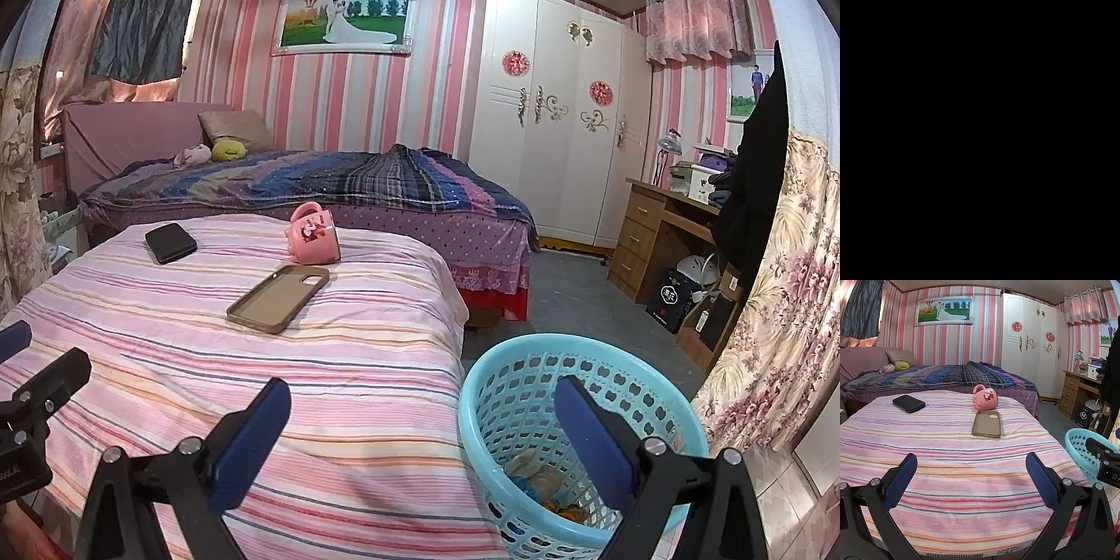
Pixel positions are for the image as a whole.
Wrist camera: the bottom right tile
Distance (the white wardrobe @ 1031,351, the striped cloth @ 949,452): 256.4 centimeters
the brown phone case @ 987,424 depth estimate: 38.4 centimeters
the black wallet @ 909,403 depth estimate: 45.5 centimeters
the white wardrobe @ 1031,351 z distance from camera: 216.4 centimeters
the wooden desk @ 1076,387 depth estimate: 163.4 centimeters
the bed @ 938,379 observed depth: 101.8 centimeters
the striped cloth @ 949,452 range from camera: 26.6 centimeters
